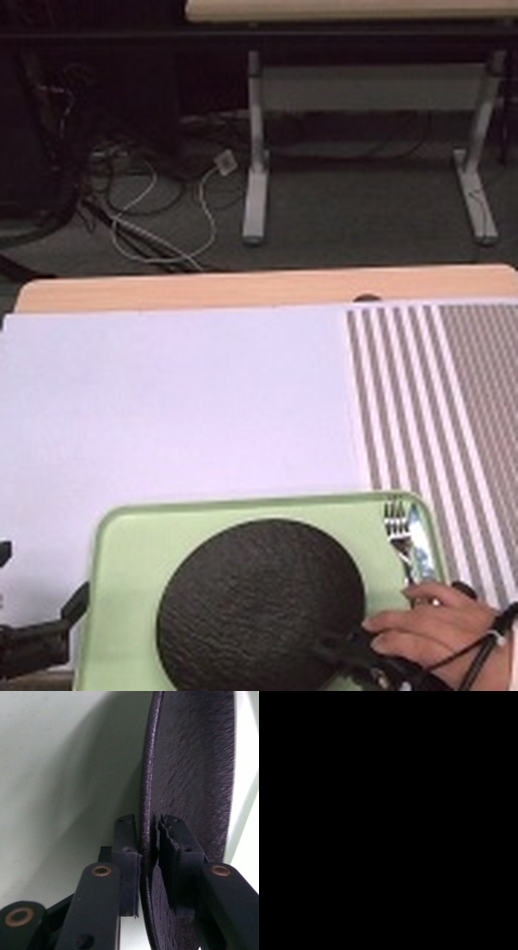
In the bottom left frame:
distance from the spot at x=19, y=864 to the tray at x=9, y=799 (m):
0.032
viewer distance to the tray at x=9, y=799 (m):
0.109
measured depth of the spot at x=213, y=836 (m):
0.226
